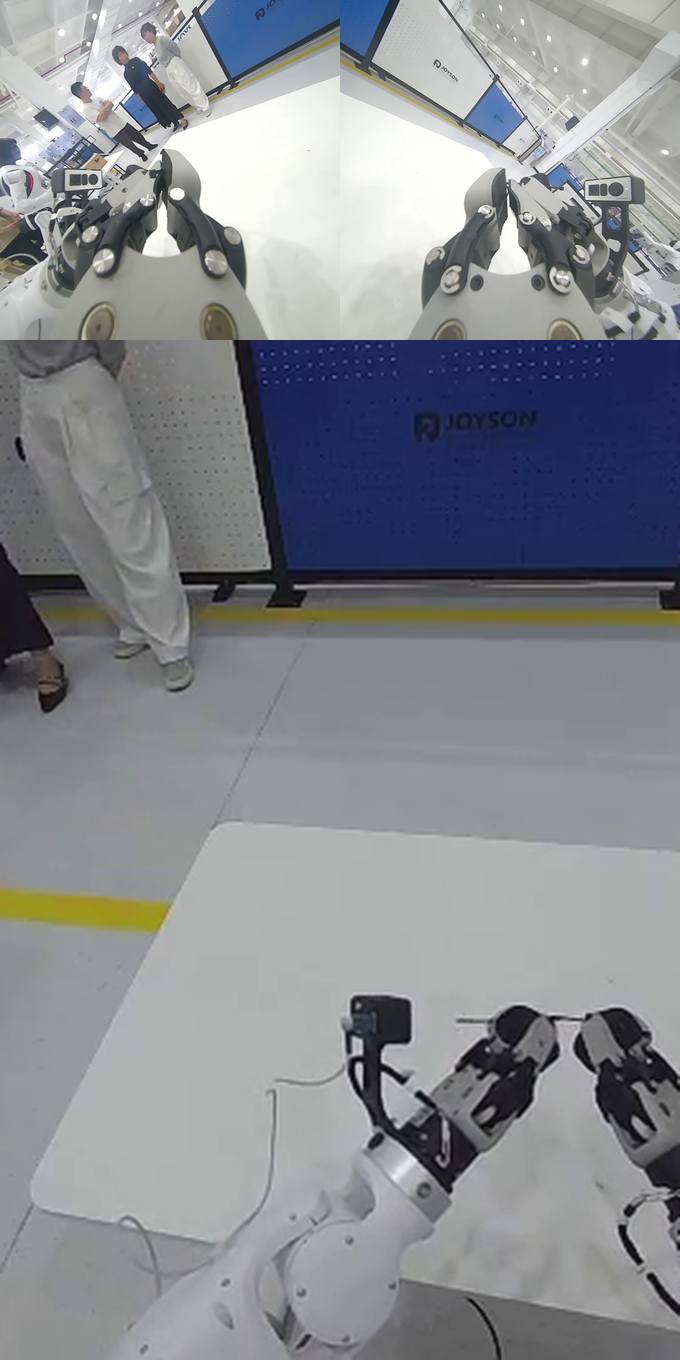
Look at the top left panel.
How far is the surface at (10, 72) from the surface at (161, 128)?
4.01 m
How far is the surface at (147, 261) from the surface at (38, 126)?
5.77 m
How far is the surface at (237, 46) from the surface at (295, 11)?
0.58 m
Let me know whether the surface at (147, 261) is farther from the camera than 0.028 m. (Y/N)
Y
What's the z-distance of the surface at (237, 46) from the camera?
1.83 m
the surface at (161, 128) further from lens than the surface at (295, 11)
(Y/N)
Y
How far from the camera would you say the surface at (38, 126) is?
4.11 m
